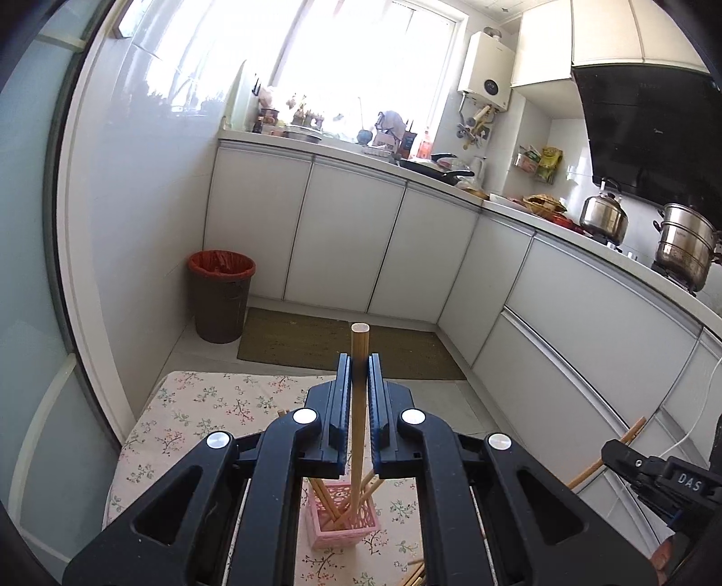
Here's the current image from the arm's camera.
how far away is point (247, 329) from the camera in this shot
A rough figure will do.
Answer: 111cm
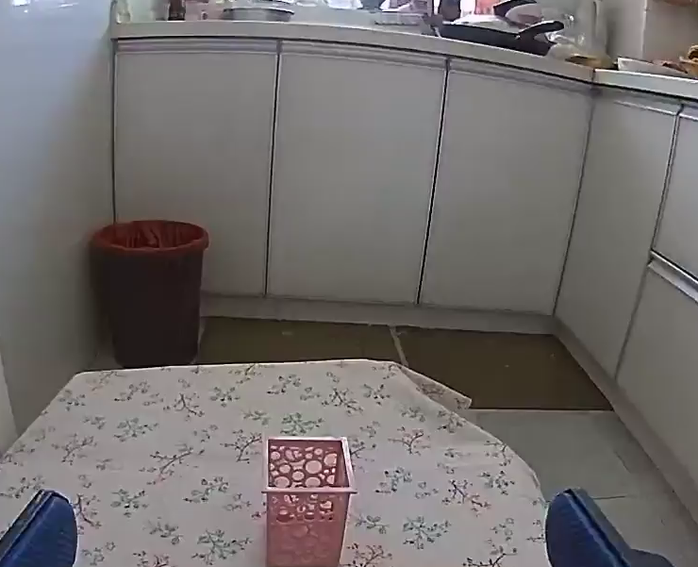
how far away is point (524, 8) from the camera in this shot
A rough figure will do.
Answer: 150cm
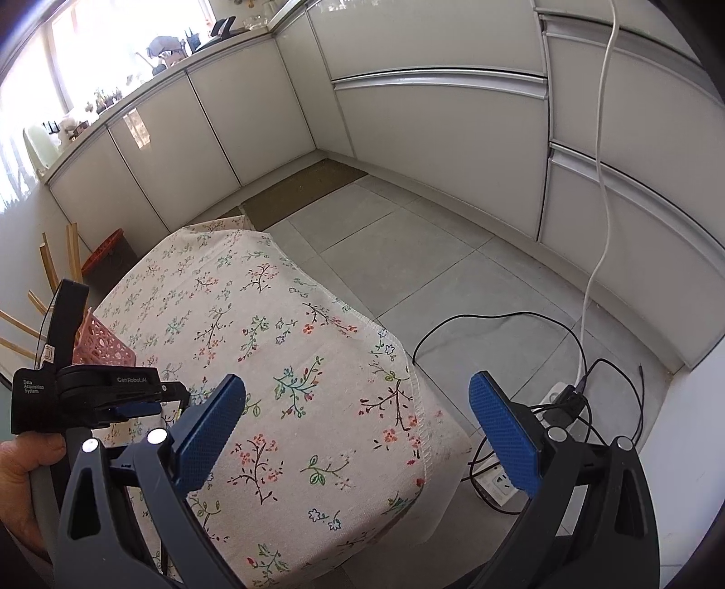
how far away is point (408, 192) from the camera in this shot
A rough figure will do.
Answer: 87cm
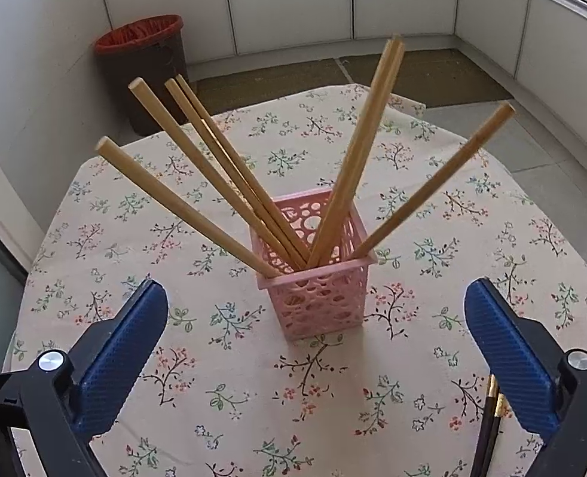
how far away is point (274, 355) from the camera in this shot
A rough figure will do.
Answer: 30cm
